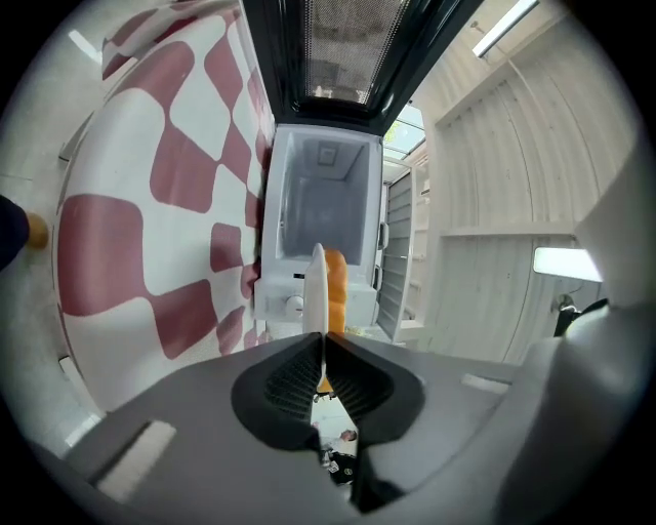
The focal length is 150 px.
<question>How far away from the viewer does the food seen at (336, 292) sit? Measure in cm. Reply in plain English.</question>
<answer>The distance between the lens and the food seen at (336, 292) is 12.7 cm.</answer>
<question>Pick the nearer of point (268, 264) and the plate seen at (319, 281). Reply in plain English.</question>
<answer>Of point (268, 264) and the plate seen at (319, 281), the camera is closer to the plate seen at (319, 281).</answer>
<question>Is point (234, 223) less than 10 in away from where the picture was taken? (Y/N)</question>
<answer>Y</answer>
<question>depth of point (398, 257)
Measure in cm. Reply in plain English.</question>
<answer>Point (398, 257) has a depth from the camera of 162.6 cm.</answer>
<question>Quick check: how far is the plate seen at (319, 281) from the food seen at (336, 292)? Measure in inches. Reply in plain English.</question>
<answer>A straight line from the plate seen at (319, 281) to the food seen at (336, 292) would be 0.7 in long.</answer>
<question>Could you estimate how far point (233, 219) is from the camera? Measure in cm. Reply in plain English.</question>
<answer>In camera coordinates, point (233, 219) has a depth of 20.3 cm.</answer>
